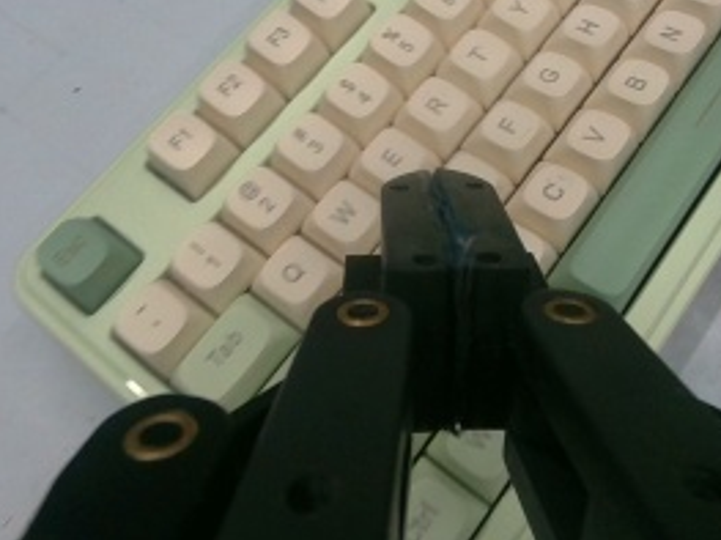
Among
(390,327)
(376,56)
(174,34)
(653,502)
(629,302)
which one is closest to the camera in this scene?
(653,502)

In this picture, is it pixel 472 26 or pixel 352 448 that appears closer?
pixel 352 448

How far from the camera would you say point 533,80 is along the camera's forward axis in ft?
0.49

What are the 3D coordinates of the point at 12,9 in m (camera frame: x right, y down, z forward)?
(-0.138, -0.103, 0.243)

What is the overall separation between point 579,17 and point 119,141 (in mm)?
152

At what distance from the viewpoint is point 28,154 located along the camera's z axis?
0.21m

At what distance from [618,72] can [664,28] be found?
19 mm

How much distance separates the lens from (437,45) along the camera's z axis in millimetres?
158

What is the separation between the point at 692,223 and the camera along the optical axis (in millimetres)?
137

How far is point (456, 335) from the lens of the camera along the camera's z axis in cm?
8.8

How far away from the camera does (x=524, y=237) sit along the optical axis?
5.30 inches

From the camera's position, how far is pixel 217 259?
143 mm

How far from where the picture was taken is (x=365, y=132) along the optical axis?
154 mm

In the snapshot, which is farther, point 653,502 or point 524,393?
point 524,393

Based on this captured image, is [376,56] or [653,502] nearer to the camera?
[653,502]

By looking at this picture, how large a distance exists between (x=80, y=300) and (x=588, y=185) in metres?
0.12

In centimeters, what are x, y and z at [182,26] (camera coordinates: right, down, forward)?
(-6.6, -9.0, 22.3)

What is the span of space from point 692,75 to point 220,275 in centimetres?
13.1

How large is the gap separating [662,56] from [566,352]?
0.12 meters

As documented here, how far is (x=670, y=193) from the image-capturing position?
0.440ft

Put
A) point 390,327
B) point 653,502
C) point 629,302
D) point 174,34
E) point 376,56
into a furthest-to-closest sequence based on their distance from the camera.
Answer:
point 174,34 → point 376,56 → point 629,302 → point 390,327 → point 653,502

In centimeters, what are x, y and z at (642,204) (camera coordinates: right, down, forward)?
(6.6, -1.5, 13.5)

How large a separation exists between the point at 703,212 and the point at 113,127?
7.33 inches
